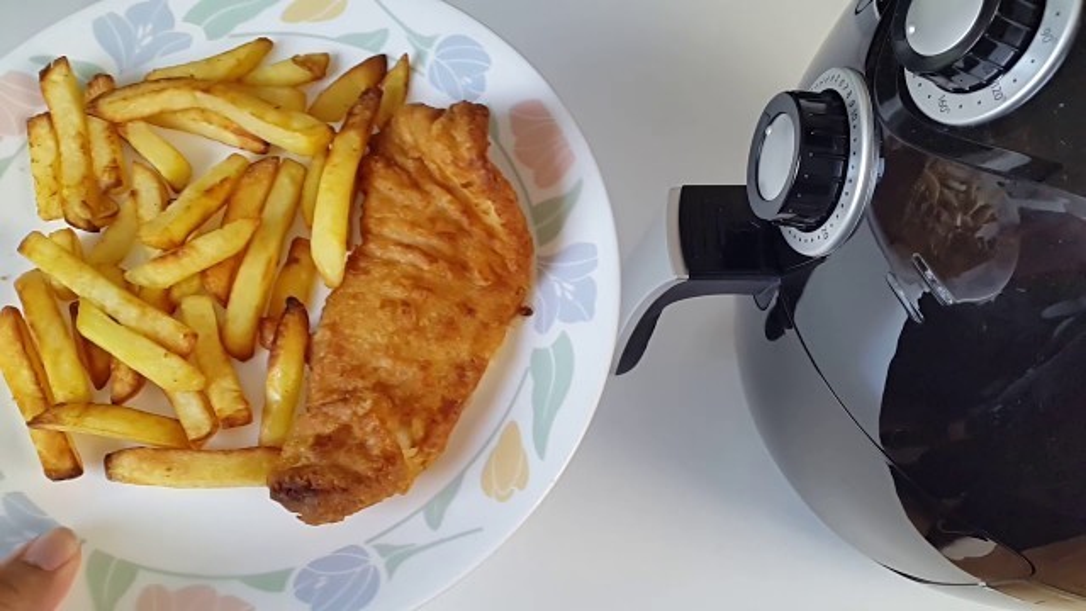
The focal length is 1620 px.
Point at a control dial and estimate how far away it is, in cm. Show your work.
Pixel: (815, 162)
Endpoints: (798, 252), (834, 68)
Span in pixels = √((834 − 798)² + (252 − 68)²) = 187 px
True span ≈ 5.8 cm
Distance from the camera = focal length × true span / span in pixels = 1620 × 5.8 / 187 = 50.2 cm
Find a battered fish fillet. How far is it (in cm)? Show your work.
Pixel: (408, 316)
Endpoints: (333, 520), (482, 106)
Span in pixels = √((482 − 333)² + (520 − 106)²) = 440 px
True span ≈ 16.4 cm
Distance from the camera = focal length × true span / span in pixels = 1620 × 16.4 / 440 = 60.4 cm
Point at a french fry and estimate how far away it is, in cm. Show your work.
Pixel: (221, 104)
Endpoints: (97, 99), (331, 131)
Span in pixels = √((331 − 97)² + (131 − 99)²) = 236 px
True span ≈ 9.2 cm
Distance from the camera = focal length × true span / span in pixels = 1620 × 9.2 / 236 = 63.2 cm
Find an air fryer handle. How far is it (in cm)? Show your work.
Pixel: (694, 260)
Endpoints: (615, 358), (752, 213)
Span in pixels = √((752 − 615)² + (358 − 213)²) = 199 px
True span ≈ 7.0 cm
Distance from the camera = focal length × true span / span in pixels = 1620 × 7.0 / 199 = 57.0 cm
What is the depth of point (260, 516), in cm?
60.9
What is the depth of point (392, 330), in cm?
59.9
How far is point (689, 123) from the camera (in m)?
0.70
